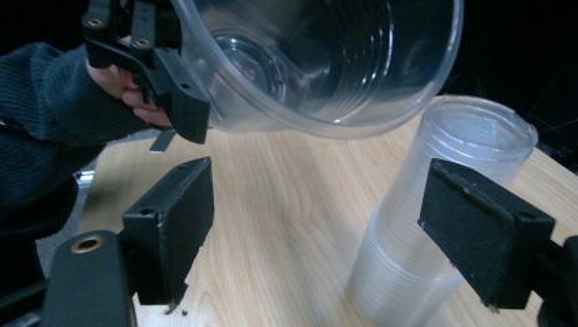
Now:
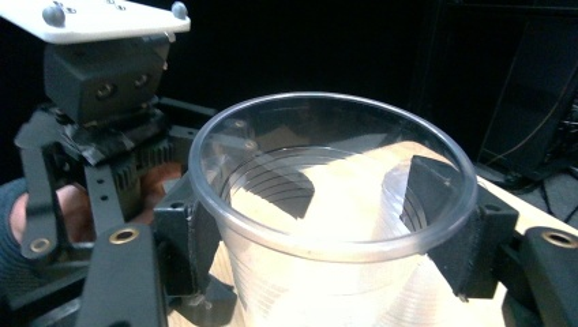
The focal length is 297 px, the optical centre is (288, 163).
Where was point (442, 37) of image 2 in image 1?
out of view
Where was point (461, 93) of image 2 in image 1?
[526, 51]
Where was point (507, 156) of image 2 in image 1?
[561, 128]
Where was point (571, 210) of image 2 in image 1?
out of view
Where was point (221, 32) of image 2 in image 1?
out of view
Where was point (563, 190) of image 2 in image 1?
out of view
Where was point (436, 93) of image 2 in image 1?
[497, 49]
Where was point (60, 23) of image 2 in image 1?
out of view
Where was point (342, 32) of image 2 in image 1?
out of view
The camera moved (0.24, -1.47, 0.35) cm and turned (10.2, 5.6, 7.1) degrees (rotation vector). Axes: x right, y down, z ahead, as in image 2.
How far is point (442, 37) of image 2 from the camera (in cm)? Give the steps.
Match in image 1: out of view, so can't triangulate
Estimated depth: about 122.7 cm
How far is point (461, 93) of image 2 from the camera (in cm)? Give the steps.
Match in image 1: (526, 51)
Lens distortion: small
Corrected for the turn = (526, 51) rotated by (-10.2, -5.6, -7.1) degrees = (460, 90)
Shift in y = 90 - 93 = -3 px, too small to triangulate
Estimated depth: about 128.4 cm
